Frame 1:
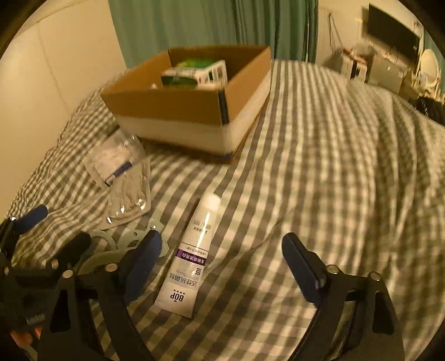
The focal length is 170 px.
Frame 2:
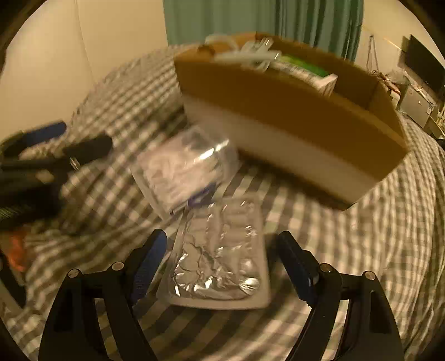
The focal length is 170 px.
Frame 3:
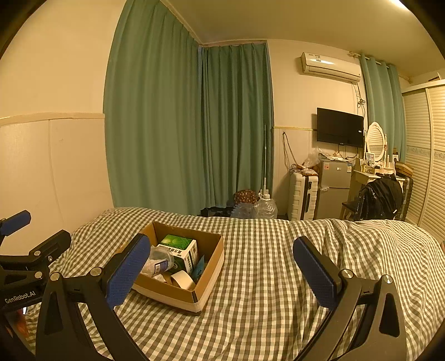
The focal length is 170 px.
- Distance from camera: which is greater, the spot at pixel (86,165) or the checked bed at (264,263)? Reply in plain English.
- The spot at pixel (86,165) lies farther out.
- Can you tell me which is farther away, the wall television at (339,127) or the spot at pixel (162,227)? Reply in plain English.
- The farther one is the wall television at (339,127).
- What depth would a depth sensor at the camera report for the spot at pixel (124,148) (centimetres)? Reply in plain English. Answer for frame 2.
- Depth: 18 cm.
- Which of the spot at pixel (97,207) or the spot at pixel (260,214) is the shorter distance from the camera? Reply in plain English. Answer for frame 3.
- The nearer one is the spot at pixel (97,207).
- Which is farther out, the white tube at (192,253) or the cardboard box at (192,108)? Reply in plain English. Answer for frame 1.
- The cardboard box is the more distant one.
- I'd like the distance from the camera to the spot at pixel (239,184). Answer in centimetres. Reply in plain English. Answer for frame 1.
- 20 cm, roughly.
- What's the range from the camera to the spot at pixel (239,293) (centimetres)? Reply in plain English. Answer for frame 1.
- Roughly 13 cm.
